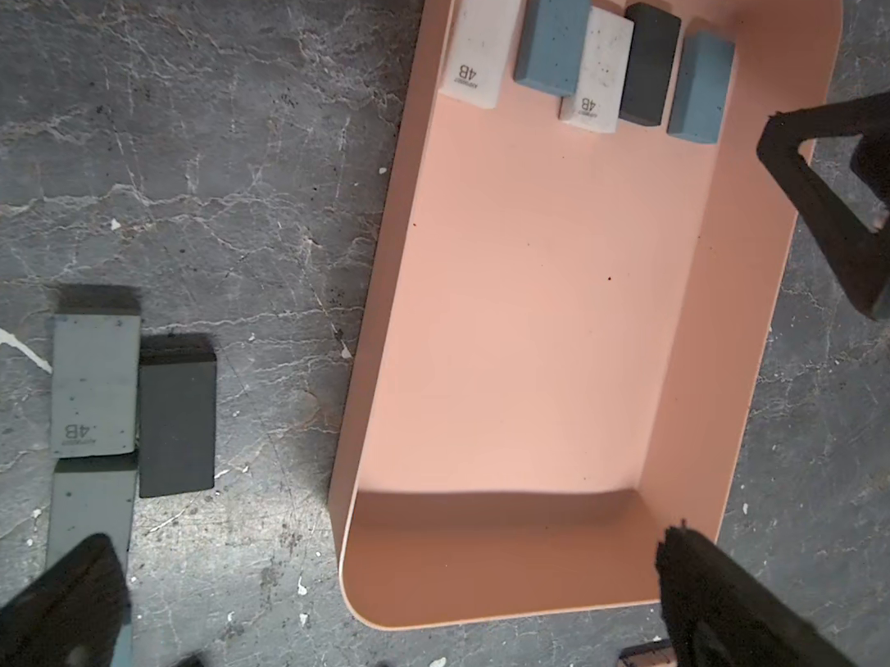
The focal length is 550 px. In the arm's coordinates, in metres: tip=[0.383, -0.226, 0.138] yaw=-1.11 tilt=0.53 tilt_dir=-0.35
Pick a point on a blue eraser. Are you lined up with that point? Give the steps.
Blue eraser: pixel (701, 84)
Where the gripper would land: (266, 372)
Gap right in the picture ≈ 0.196 m
Gap up in the picture ≈ 0.106 m
Picture right, in the arm's axes = (cos(yaw), sin(yaw)) = (cos(-1.11), sin(-1.11)) = (0.445, -0.896)
Picture up, in the arm's axes = (-sin(yaw), cos(yaw)) = (0.896, 0.445)
Move = gap right × picture right + gap up × picture up = 0.196 × (0.445, -0.896) + 0.106 × (0.896, 0.445) = (0.182, -0.128) m
New position = tip + move = (0.383, -0.226) + (0.182, -0.128) = (0.565, -0.354) m
Distance to move = √(0.182² + (-0.128)²) = 0.223 m
Lined up (within 0.02 m)? 0.223 ≥ 0.02, so no
